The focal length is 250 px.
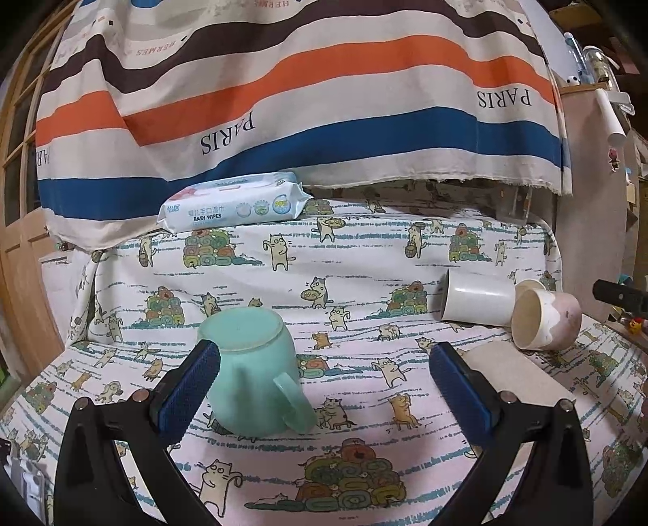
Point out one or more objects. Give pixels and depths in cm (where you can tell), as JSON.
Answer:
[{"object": "hanging striped cloth", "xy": [304, 101], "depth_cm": 32.2}, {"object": "mint-green mug", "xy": [253, 374], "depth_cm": 16.0}, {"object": "white cup", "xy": [478, 302], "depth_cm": 30.5}, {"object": "pink-and-white mug", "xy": [544, 319]}]

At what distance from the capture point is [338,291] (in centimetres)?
36.1

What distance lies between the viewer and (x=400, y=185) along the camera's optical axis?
0.486 meters

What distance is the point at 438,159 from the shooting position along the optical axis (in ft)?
0.990

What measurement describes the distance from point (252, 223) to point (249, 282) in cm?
8.1

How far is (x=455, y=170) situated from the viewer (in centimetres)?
30.2

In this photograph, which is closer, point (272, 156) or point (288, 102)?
point (288, 102)

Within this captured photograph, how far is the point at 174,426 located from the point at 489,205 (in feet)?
2.139

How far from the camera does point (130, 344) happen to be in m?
0.312

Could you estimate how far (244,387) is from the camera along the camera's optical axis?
159mm

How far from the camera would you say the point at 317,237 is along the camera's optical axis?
0.329m

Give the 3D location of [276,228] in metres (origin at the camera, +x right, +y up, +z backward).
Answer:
(-0.061, 0.055, -0.322)

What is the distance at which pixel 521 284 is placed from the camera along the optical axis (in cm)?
31.3

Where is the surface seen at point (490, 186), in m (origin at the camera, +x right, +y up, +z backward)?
(0.416, 0.208, -0.489)

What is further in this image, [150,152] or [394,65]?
[150,152]

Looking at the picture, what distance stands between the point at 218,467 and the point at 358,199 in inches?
18.49

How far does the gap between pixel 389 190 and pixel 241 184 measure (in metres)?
0.305

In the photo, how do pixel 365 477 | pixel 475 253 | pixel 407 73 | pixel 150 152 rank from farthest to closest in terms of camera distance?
pixel 475 253 > pixel 150 152 > pixel 407 73 > pixel 365 477
